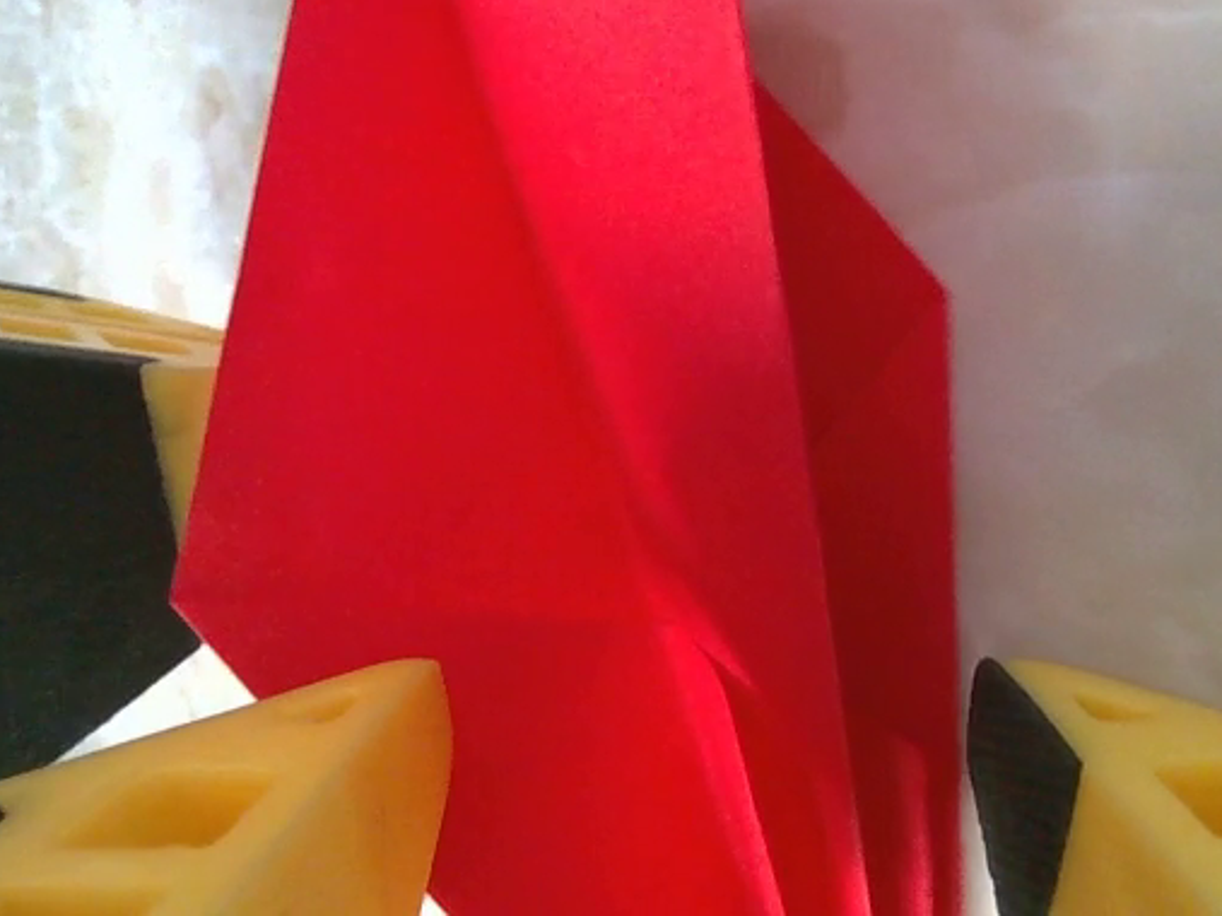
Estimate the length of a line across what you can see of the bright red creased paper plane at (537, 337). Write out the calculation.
Actual span ≈ 7.8 cm
Endpoints: (227, 337), (946, 337)
Span in the image = 946 - 227 = 719 px
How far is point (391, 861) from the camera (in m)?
0.079
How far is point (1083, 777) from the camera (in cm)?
6.9
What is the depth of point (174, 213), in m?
0.228
